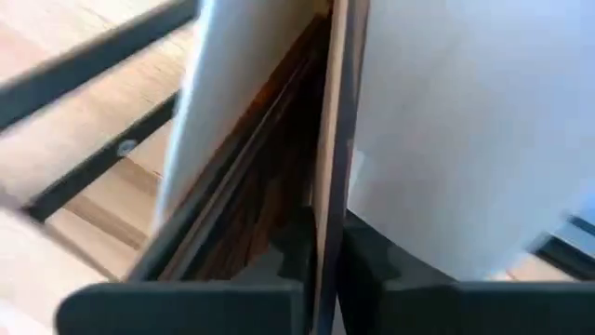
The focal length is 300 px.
In camera coordinates, point (75, 24) has a depth of 319 mm.
The direct distance between point (581, 235) and point (19, 294) works out to 479 mm.
The vector from point (548, 294) to point (75, 24) has a length of 423 mm.
Seen from the camera, point (548, 294) lies at a depth of 35 mm.
Point (331, 216) lies at a distance from point (19, 147) of about 284 mm.
